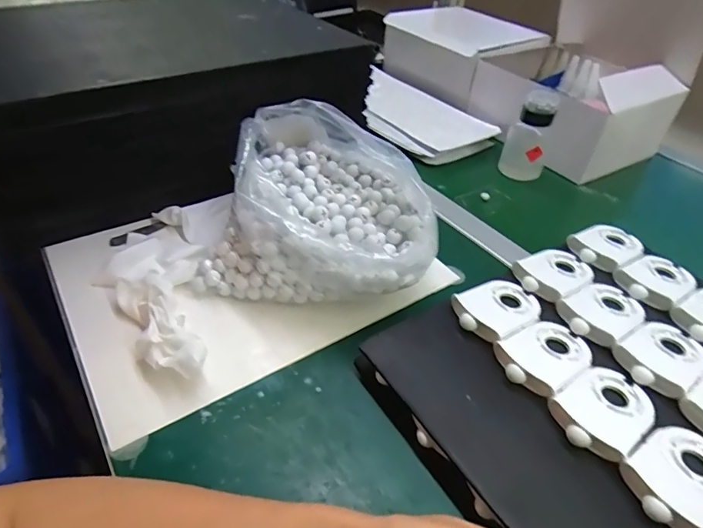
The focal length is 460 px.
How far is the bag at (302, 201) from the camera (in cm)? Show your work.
Edges: (202, 262), (432, 262)
Actual span ≈ 24.8 cm
Span in pixels = 432 − 202 = 230 px
Depth = focal length × actual span / span in pixels = 460 × 24.8 / 230 = 49.6 cm
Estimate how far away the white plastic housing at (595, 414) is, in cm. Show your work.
Edges: (572, 381), (636, 445)
Actual span ≈ 6.9 cm
Span in pixels = √((636 − 572)² + (445 − 381)²) = 91 px
Depth = focal length × actual span / span in pixels = 460 × 6.9 / 91 = 34.9 cm
